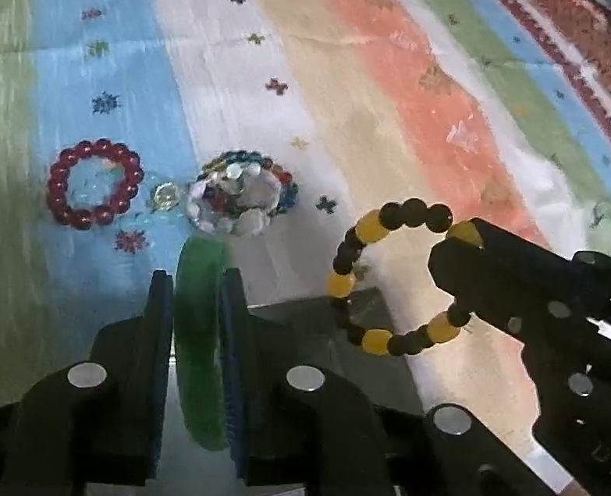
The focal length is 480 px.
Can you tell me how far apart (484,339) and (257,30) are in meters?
0.336

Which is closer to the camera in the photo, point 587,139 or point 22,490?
point 22,490

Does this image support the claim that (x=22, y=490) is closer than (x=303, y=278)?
Yes

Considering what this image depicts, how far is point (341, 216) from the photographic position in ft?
1.159

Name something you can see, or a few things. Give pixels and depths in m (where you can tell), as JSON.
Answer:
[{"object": "striped cloth", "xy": [342, 7], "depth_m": 0.489}, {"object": "clear box", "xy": [310, 320]}, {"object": "green bangle", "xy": [200, 343]}, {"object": "red bead bracelet", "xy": [95, 182]}, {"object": "multicoloured bead bracelet", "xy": [239, 193]}]

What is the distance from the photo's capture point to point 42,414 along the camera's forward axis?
0.064 metres

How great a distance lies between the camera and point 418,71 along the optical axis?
479 mm

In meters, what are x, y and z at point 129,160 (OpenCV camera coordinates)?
(-0.121, -0.060, 0.311)

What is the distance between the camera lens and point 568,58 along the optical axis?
68.2 cm

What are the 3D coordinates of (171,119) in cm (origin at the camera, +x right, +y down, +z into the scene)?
(-10.0, -9.6, 34.1)

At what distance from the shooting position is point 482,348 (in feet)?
1.116

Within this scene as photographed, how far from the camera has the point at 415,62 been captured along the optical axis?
0.485 m

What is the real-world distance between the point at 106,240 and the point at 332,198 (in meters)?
0.167

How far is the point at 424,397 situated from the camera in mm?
300

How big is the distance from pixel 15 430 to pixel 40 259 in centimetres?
22.9

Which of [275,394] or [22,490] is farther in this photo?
[275,394]

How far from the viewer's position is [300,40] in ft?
1.413

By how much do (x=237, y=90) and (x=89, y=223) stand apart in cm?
16.9
